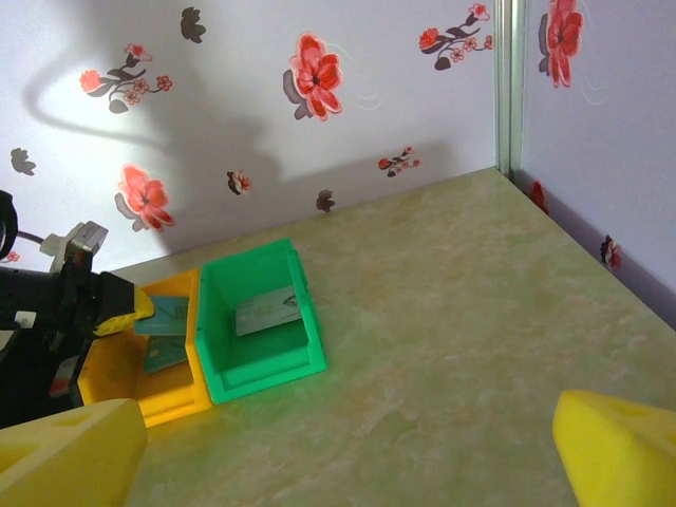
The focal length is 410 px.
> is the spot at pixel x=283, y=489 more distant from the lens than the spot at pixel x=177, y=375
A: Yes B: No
B
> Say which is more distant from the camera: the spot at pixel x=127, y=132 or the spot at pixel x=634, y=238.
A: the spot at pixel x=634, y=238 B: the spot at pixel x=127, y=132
B
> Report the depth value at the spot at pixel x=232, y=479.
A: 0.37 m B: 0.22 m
A
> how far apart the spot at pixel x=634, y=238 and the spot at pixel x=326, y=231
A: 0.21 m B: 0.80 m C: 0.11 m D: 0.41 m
D
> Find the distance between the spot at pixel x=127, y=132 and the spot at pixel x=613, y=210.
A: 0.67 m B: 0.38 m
A
